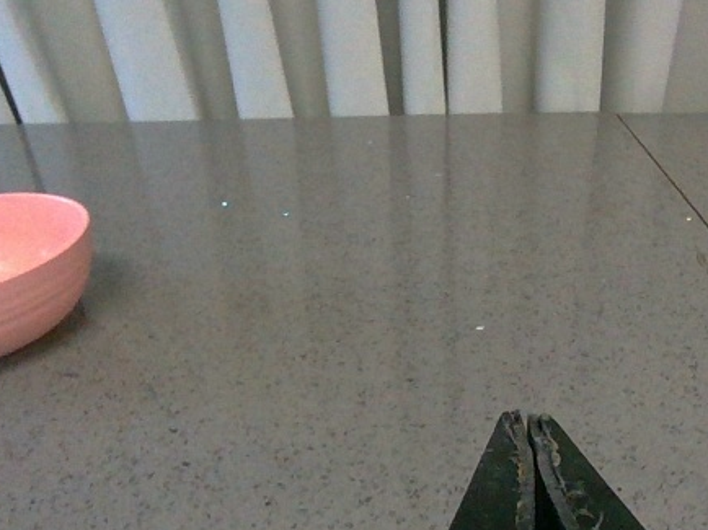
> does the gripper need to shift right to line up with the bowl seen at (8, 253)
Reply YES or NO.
NO.
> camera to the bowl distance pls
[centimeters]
38.8cm.
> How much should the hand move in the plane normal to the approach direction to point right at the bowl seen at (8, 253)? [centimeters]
Left: 27.4cm, down: 11.0cm.
